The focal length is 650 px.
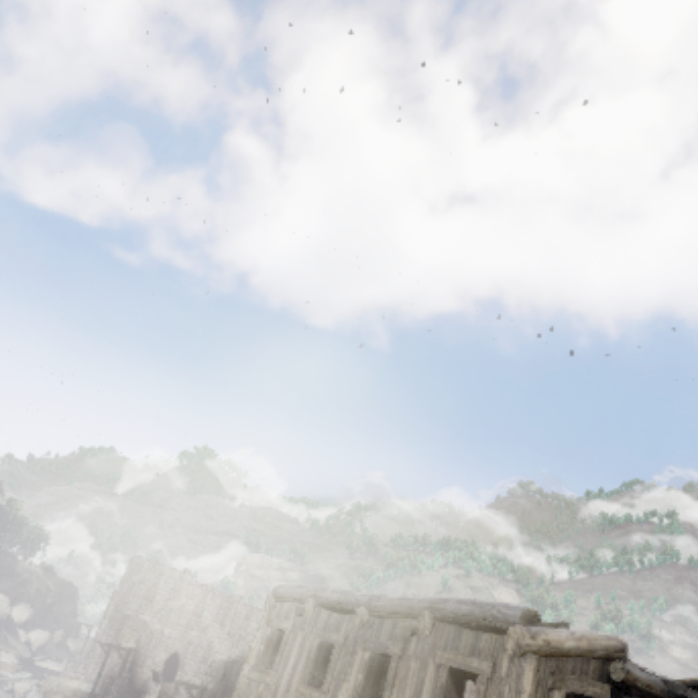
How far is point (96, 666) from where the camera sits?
212 ft

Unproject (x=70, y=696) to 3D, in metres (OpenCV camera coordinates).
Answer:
(-22.36, 27.86, 52.98)

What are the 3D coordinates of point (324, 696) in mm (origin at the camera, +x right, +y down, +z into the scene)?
(-517, 7119, 13603)

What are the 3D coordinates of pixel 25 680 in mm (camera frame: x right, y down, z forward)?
(-30280, 31011, 61742)

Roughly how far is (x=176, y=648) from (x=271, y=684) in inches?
2558

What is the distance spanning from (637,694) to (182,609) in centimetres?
7148

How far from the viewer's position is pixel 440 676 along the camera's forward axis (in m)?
11.3

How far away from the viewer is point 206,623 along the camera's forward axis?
74773 millimetres

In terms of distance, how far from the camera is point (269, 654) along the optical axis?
54.3 ft

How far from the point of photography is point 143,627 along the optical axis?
6323 centimetres

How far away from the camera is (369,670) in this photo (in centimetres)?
1301

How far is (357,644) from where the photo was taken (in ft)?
44.9

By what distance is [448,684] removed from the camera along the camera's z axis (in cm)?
1114

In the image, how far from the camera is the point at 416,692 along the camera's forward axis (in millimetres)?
11646

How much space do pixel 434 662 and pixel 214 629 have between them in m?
70.6
